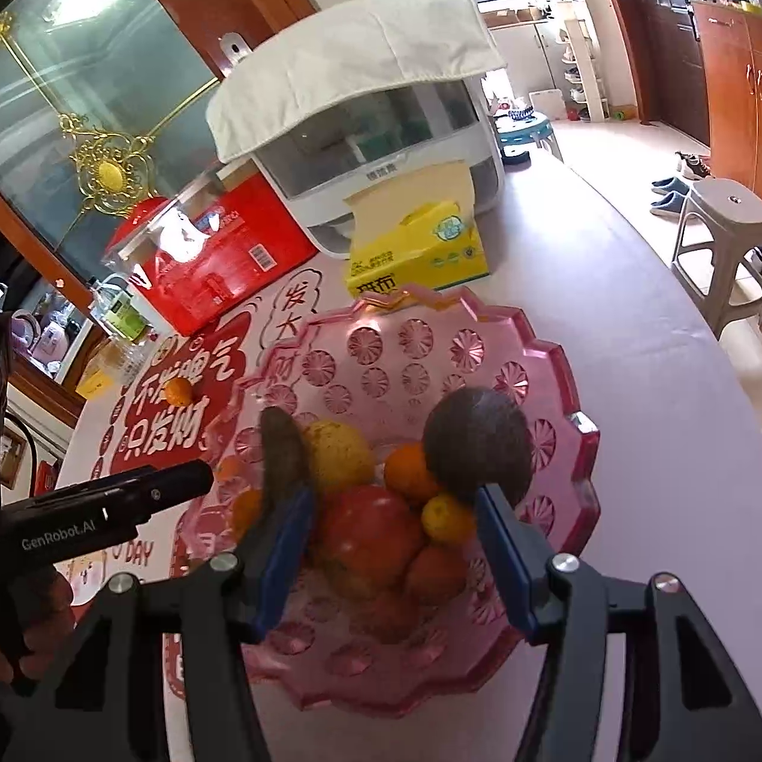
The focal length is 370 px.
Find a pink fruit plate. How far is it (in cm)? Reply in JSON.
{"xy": [372, 365], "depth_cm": 28.8}
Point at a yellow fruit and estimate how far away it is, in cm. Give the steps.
Position in the image: (448, 522)
Edges: (434, 540), (461, 503)
Span in pixels = sqrt((461 - 434)^2 + (540 - 503)^2) = 46 px
Physical span ≈ 2.4 cm
Distance from the camera = focal length * physical span / span in pixels = 370 * 2.4 / 46 = 19.3 cm
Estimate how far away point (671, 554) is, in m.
0.155
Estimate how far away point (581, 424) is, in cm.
15.8
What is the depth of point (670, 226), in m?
1.108
